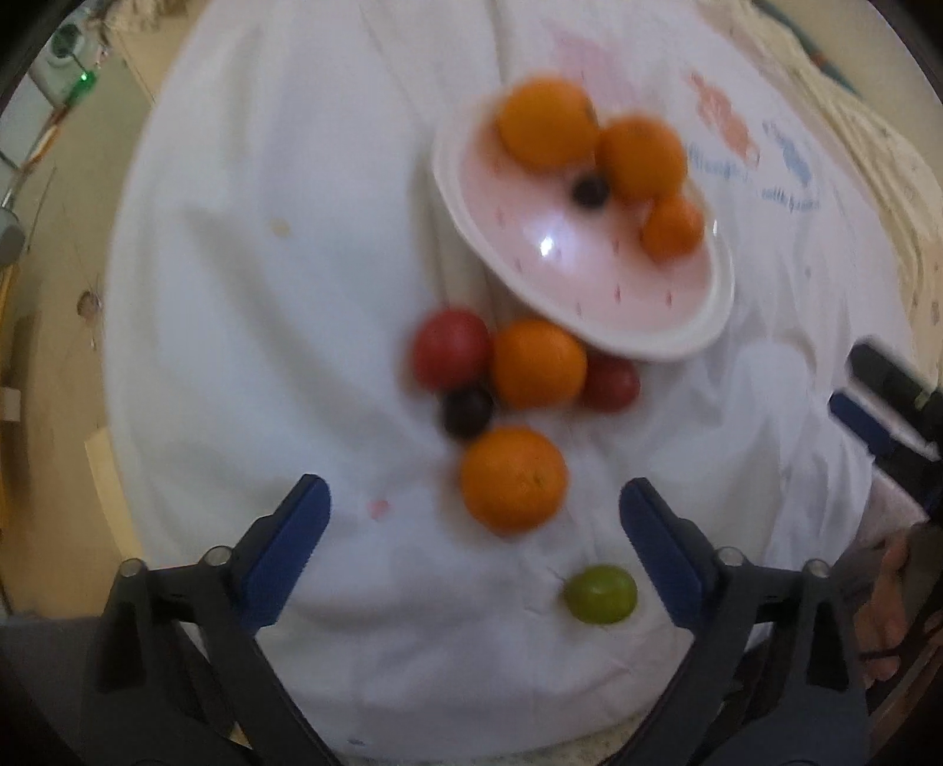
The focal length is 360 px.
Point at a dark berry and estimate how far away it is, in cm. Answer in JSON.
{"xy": [466, 410], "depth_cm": 15.0}
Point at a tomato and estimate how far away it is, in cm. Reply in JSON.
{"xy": [450, 350], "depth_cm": 14.1}
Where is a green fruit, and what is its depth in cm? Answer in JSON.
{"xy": [600, 594], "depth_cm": 13.1}
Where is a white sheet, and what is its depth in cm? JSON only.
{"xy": [265, 294], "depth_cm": 12.8}
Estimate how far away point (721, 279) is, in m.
0.187
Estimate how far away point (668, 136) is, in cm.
16.3
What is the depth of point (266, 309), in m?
0.129
